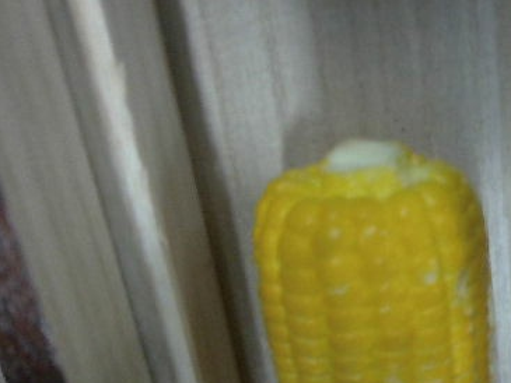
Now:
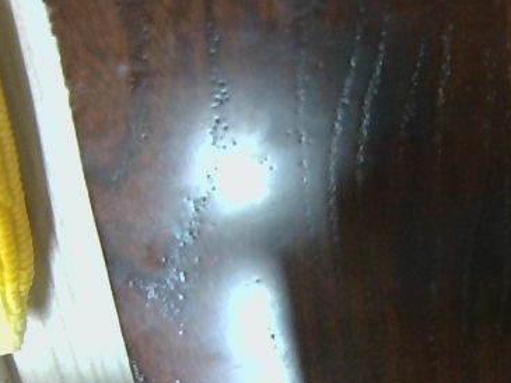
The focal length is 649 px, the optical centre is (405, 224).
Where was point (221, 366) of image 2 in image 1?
out of view
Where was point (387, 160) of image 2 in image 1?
out of view
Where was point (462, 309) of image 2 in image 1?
out of view
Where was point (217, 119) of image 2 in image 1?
out of view
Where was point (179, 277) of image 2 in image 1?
out of view
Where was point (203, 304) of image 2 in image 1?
out of view
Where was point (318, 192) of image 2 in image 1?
out of view
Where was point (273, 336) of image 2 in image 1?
out of view
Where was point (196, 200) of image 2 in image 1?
out of view
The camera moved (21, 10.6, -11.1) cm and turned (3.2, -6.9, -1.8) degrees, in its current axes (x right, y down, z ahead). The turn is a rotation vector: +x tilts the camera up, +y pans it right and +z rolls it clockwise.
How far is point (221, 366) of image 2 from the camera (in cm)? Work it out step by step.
Match in image 1: out of view, so can't triangulate
Estimated depth ≈ 23.1 cm
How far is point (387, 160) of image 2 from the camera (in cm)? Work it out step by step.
Match in image 1: out of view, so can't triangulate
Estimated depth ≈ 21.3 cm
